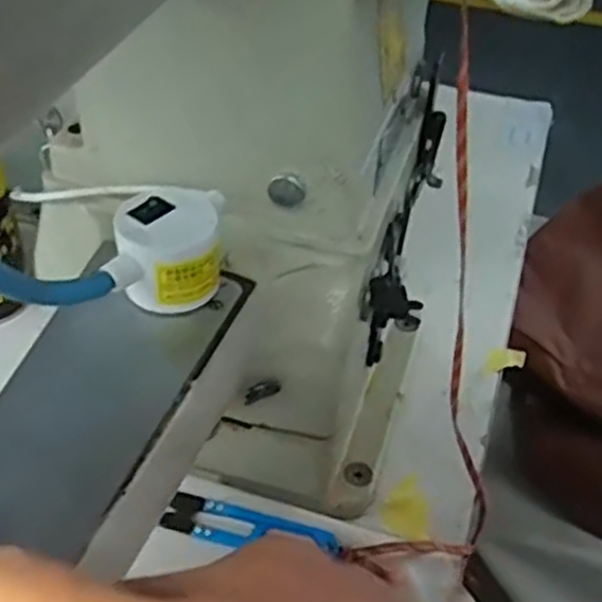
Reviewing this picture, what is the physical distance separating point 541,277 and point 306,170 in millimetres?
476

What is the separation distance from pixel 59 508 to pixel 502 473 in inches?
20.72

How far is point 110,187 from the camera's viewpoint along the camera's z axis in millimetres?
336

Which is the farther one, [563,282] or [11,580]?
[563,282]

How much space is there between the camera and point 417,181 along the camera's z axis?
16.62 inches

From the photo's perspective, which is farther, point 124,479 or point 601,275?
point 601,275

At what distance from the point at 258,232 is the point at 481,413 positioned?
0.214m

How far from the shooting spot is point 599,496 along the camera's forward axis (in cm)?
63.0

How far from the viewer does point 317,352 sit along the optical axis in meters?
0.347

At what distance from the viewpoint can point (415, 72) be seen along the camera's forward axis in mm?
390

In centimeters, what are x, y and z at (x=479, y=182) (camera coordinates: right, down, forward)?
(14.1, -9.3, 63.7)

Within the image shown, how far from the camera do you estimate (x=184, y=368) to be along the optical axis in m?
0.279

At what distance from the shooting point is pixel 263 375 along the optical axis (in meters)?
0.346

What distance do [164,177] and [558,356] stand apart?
441mm

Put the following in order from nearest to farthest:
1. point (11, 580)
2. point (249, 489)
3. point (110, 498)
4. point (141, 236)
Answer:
point (11, 580), point (110, 498), point (141, 236), point (249, 489)

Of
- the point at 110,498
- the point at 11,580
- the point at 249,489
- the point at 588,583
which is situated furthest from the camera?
the point at 588,583

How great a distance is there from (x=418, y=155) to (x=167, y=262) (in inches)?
7.20

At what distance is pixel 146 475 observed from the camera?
0.838 feet

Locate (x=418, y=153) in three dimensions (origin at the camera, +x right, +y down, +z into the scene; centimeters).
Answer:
(6.0, -7.5, 41.5)

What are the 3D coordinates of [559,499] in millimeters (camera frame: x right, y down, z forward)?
(216, 167, 656)

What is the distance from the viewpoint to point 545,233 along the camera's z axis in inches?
30.69

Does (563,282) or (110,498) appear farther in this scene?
(563,282)

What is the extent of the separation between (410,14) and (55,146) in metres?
0.162
